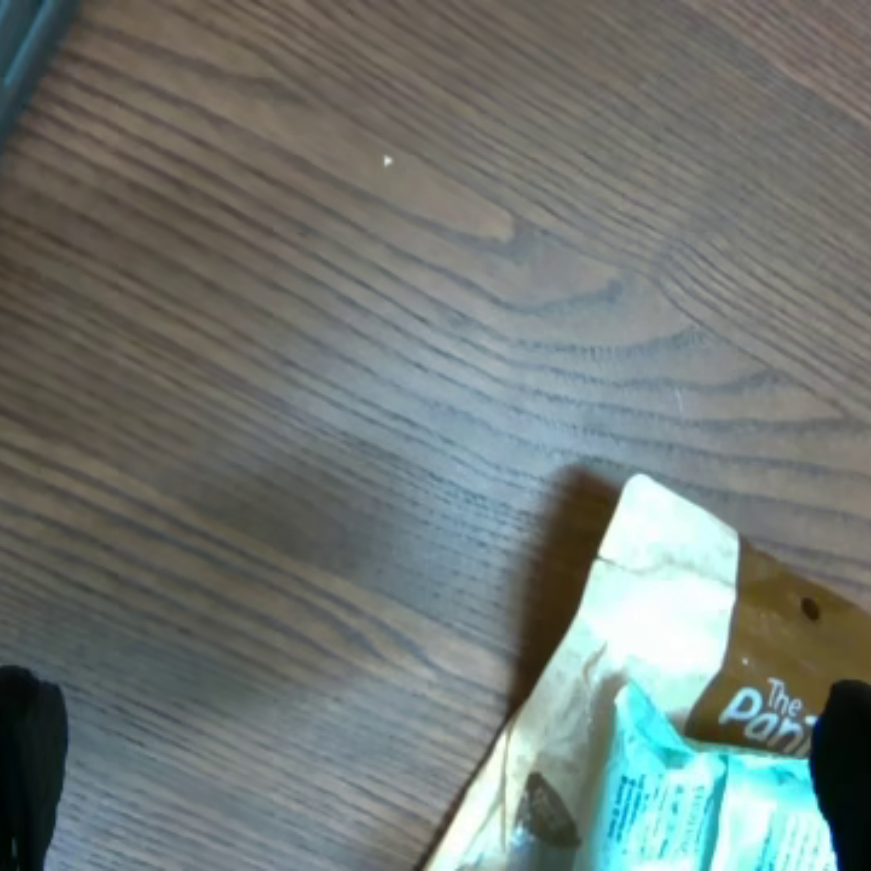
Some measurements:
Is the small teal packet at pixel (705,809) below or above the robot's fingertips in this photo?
Below.

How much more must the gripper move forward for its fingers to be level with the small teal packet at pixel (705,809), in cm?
7.6 cm.

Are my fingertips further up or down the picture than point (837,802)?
Up.

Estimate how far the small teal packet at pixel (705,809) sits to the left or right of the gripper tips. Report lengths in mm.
Right by 76 mm.

